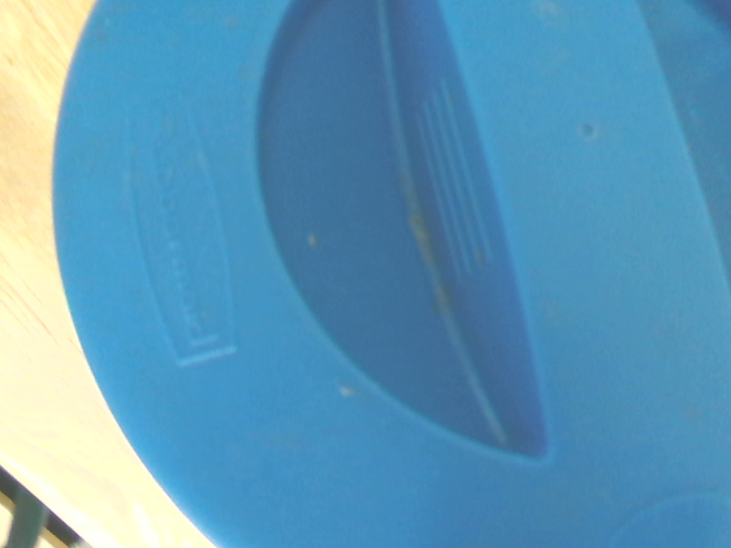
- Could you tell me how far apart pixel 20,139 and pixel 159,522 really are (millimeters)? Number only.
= 287
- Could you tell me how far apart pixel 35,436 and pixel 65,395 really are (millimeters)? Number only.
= 39
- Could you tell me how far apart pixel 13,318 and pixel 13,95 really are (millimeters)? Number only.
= 128
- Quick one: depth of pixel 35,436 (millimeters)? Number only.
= 478
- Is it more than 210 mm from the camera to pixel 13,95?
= Yes.
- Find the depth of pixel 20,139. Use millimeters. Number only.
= 371
